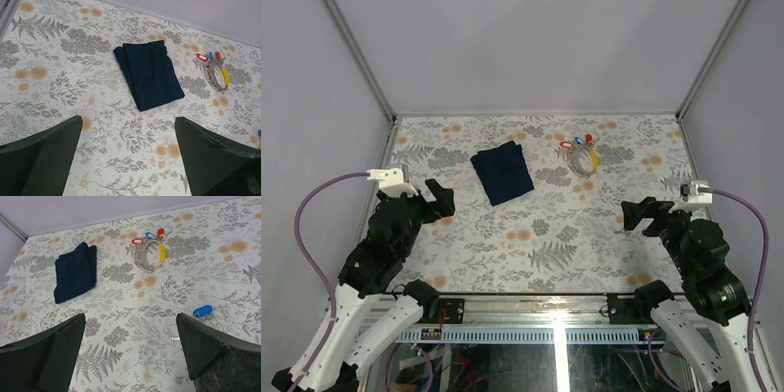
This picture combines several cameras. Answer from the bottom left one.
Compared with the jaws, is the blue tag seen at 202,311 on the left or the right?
Right.
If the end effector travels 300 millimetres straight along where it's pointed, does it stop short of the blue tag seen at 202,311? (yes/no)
No.
